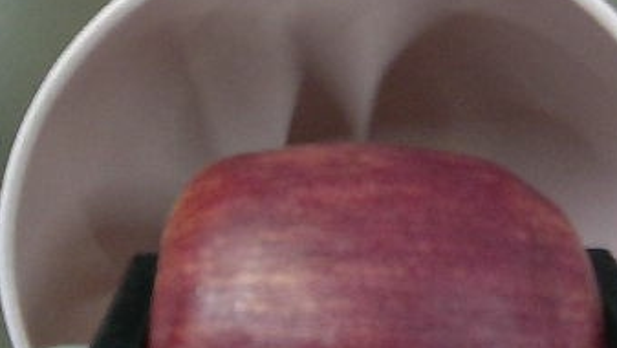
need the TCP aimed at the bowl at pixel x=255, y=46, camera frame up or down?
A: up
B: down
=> A
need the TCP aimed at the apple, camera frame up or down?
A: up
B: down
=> A
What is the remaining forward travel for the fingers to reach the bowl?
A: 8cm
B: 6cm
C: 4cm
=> C
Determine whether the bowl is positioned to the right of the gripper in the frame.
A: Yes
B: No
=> B
